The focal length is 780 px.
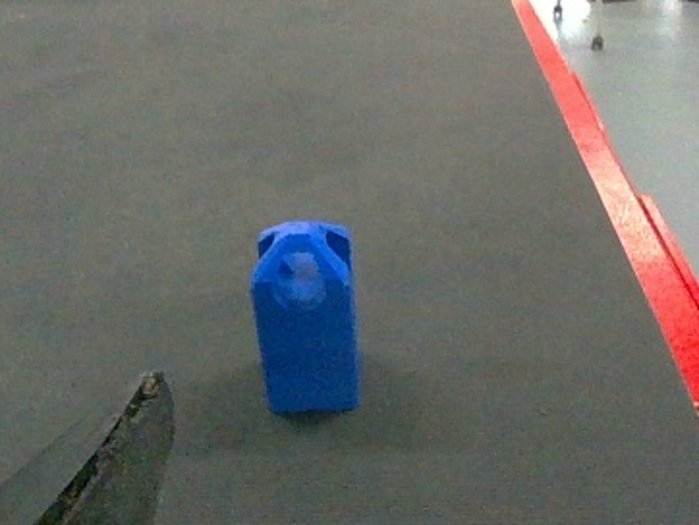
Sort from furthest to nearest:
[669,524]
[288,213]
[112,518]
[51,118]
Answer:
[51,118] > [288,213] > [669,524] > [112,518]

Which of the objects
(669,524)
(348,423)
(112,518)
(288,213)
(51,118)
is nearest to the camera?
(112,518)

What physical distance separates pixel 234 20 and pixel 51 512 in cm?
98.4

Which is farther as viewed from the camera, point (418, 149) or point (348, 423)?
point (418, 149)

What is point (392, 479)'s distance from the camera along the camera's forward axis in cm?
36.1

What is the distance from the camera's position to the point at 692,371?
0.418 metres

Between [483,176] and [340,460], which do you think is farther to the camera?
[483,176]

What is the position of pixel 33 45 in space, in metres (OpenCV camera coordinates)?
(-0.374, -0.260, 0.933)

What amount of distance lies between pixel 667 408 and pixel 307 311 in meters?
0.191

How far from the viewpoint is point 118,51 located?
0.907 m

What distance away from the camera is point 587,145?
66.4 centimetres

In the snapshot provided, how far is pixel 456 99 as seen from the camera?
754mm

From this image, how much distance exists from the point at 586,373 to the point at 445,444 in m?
0.093

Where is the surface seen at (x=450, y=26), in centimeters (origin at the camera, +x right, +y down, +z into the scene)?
(12.9, -30.0, 95.4)

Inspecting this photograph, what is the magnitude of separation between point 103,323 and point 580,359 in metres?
0.278

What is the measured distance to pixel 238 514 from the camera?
1.154 ft

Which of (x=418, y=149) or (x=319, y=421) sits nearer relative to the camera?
(x=319, y=421)

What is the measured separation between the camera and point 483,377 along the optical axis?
1.359ft

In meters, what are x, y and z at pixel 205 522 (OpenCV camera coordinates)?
(-0.062, 0.114, 0.349)

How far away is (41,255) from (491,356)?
31.3 cm

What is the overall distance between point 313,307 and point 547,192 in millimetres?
291

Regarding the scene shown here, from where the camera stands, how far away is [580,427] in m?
0.380

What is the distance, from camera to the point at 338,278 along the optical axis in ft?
1.164
